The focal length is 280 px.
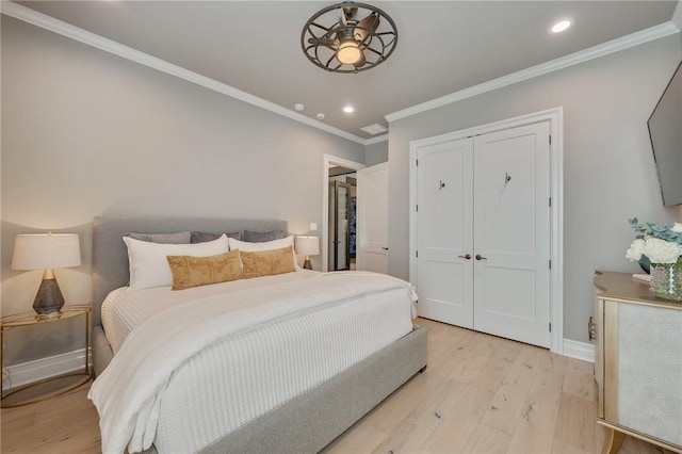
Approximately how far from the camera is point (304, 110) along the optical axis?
12.2 ft

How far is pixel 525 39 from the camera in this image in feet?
7.63

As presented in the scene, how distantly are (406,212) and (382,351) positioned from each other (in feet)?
7.36

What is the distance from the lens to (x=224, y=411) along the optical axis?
1145 millimetres

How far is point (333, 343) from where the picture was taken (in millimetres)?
1578

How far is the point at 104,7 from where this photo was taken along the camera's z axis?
6.60 feet

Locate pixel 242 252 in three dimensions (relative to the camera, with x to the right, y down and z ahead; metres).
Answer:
(-0.94, 0.24, 2.69)

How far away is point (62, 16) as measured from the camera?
6.91ft

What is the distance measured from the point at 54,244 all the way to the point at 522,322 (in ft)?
13.1

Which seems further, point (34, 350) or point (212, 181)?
point (212, 181)

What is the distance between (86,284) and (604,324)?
359 cm

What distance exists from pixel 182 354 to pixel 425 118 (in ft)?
11.6

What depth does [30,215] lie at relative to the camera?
2.09m

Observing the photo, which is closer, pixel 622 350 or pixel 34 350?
pixel 622 350

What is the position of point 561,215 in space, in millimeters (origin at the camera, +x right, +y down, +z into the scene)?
(2029, -103, 2596)

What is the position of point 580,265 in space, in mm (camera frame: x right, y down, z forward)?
(2149, 349, 2529)

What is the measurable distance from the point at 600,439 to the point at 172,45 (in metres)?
4.10

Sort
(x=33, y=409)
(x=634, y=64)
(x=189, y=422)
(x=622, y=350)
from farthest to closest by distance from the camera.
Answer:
(x=634, y=64)
(x=33, y=409)
(x=622, y=350)
(x=189, y=422)

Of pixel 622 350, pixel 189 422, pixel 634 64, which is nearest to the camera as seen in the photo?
pixel 189 422

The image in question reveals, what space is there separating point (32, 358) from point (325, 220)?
10.4 feet

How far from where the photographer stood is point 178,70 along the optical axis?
279 cm

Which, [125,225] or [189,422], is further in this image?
[125,225]

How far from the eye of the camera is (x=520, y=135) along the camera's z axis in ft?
9.33
